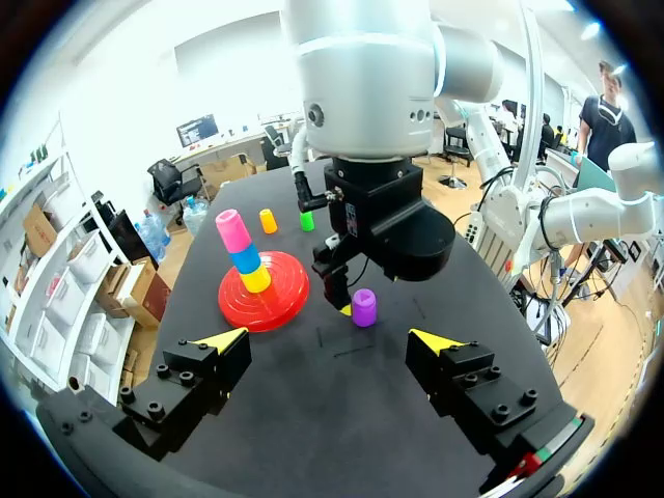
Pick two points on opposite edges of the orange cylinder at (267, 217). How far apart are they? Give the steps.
Actual size: about 6.6 cm
Endpoints: (265, 208), (272, 233)
Apparent size = sqrt((272 - 265)^2 + (233 - 208)^2) = 26 px
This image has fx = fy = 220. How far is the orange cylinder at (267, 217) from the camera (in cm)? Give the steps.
Depth = focal length * actual size / apparent size = 220 * 6.6 / 26 = 55.8 cm
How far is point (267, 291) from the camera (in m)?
0.358
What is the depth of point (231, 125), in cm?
213.5
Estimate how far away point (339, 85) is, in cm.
8.8
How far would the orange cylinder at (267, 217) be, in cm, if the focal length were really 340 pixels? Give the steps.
Depth = focal length * actual size / apparent size = 340 * 6.6 / 26 = 86.3 cm
